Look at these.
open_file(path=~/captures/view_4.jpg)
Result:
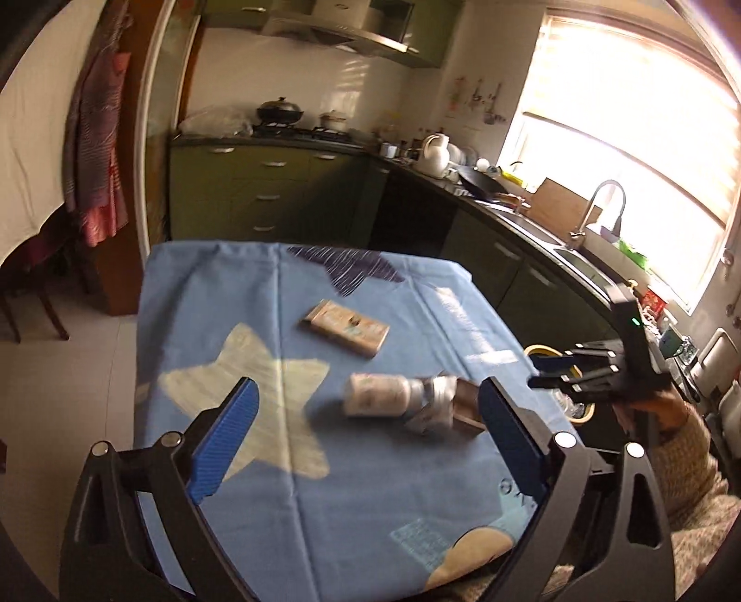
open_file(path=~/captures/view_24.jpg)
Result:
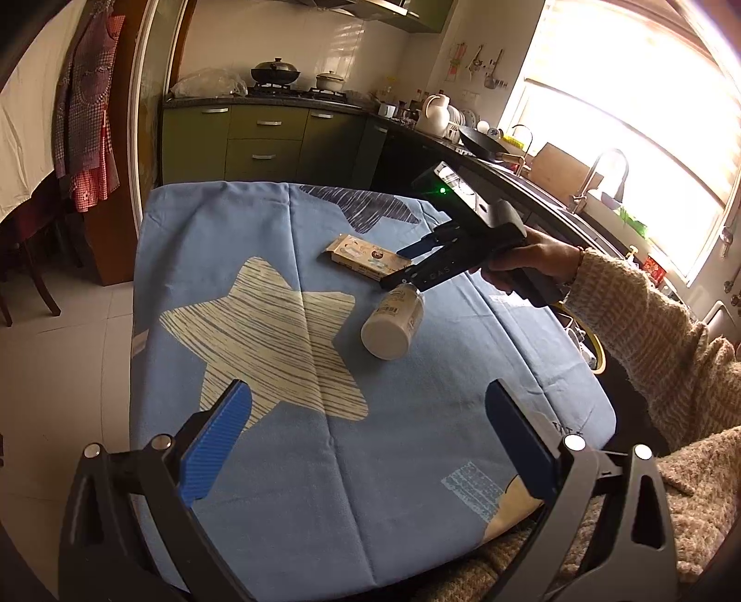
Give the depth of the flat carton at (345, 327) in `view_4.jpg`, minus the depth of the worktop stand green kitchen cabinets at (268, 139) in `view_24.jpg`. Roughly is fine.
-101 centimeters.
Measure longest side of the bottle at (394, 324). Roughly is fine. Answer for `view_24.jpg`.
~8 centimeters.
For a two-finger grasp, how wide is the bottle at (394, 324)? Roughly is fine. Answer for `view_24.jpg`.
~4 centimeters.
